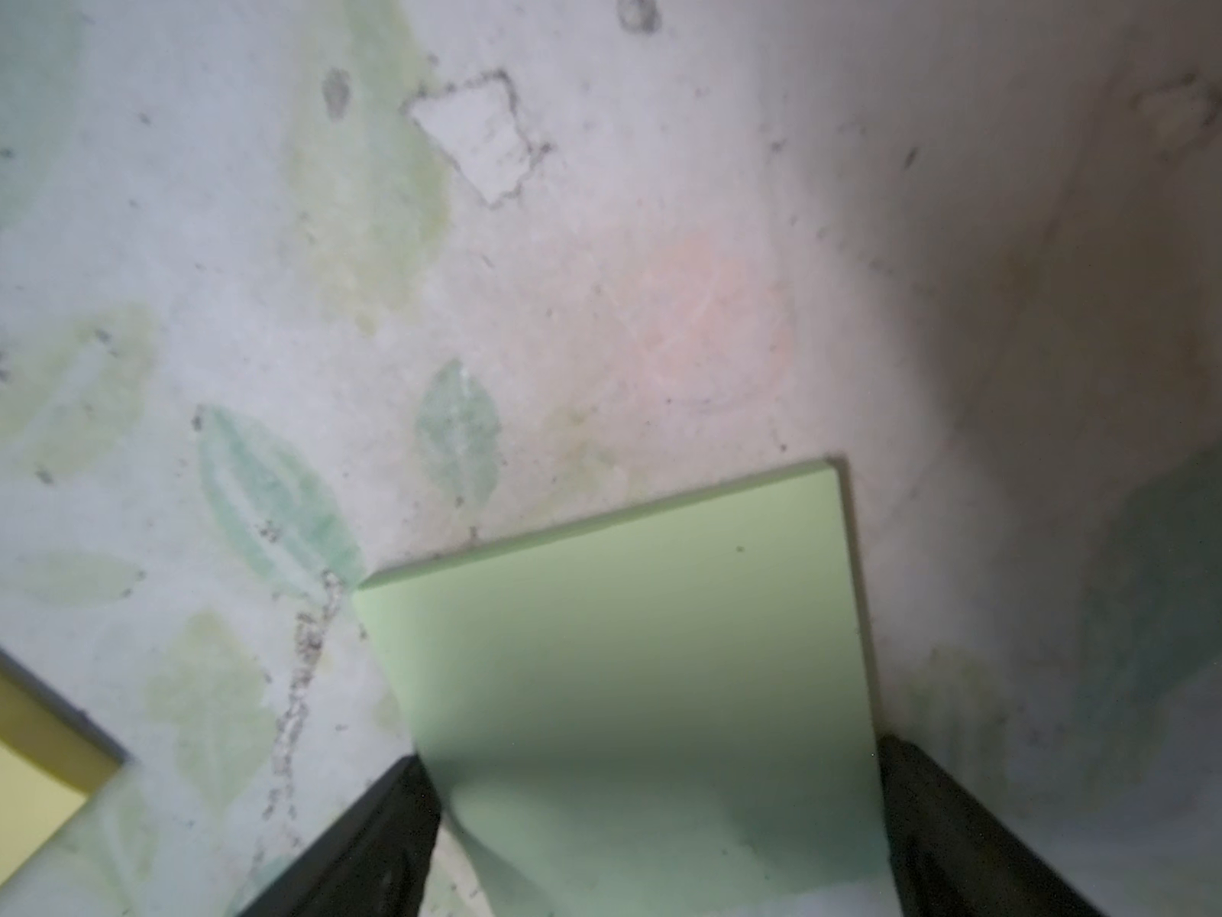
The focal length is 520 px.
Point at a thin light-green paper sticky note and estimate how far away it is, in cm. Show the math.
Position in the image: (622, 663)
Edges: (430, 773), (863, 664)
Apparent size = sqrt((863 - 430)^2 + (773 - 664)^2) = 447 px
Actual size: about 7.8 cm
Depth = focal length * actual size / apparent size = 520 * 7.8 / 447 = 9.1 cm
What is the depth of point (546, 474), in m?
0.081
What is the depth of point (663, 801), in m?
0.094
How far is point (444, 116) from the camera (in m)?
0.069
